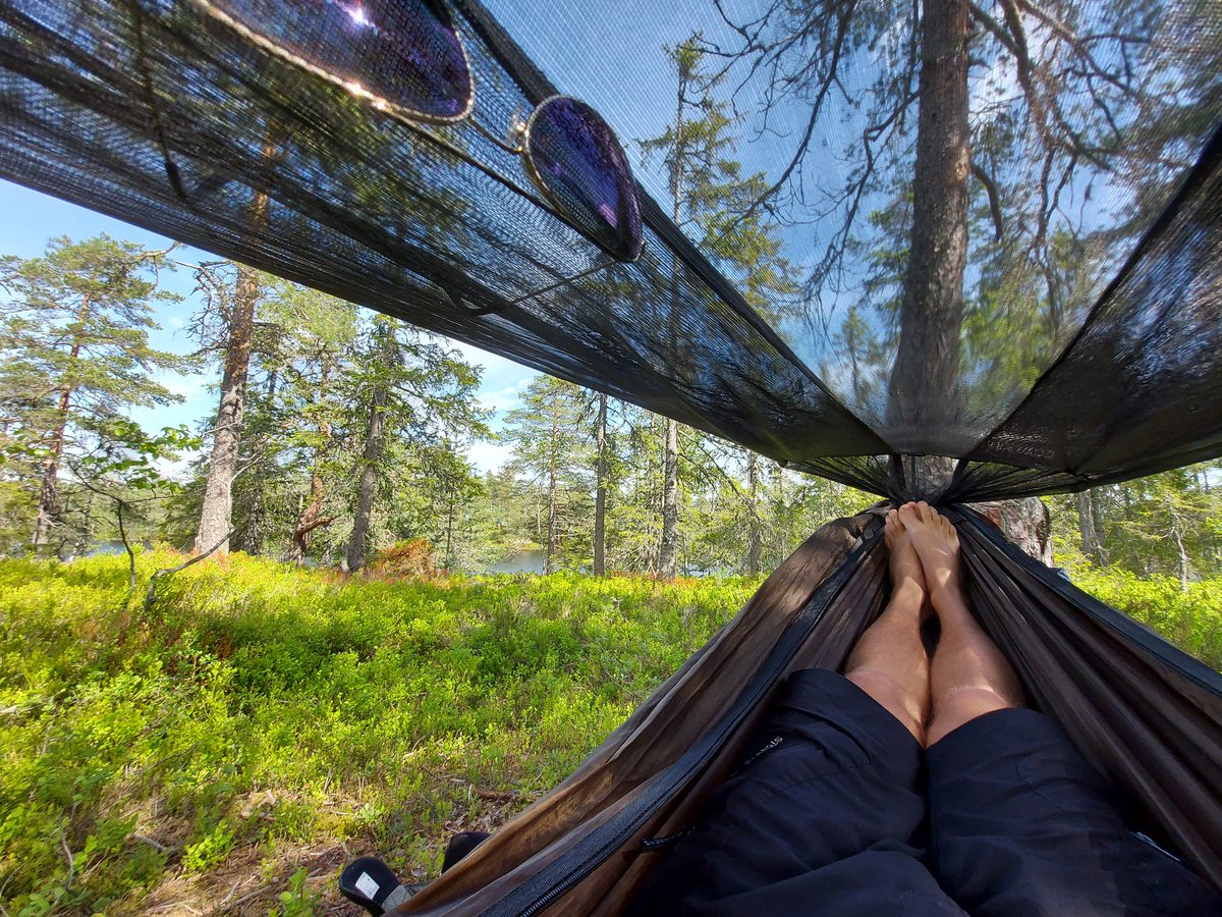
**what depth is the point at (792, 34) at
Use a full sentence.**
Looking through the camera, the point at (792, 34) is about 17.8 cm away.

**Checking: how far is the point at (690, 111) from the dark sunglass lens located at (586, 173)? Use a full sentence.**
A string stretched from the point at (690, 111) to the dark sunglass lens located at (586, 173) would measure 4.0 cm.

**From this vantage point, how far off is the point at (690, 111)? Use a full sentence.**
The point at (690, 111) has a depth from the camera of 19.7 cm.

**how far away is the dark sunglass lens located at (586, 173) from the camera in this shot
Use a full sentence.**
From the lens, the dark sunglass lens located at (586, 173) is about 19.6 cm away.

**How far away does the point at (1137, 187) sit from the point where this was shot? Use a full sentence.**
The camera sees the point at (1137, 187) at a depth of 17.8 cm.

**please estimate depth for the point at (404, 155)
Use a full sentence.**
The depth of the point at (404, 155) is 18.7 cm.

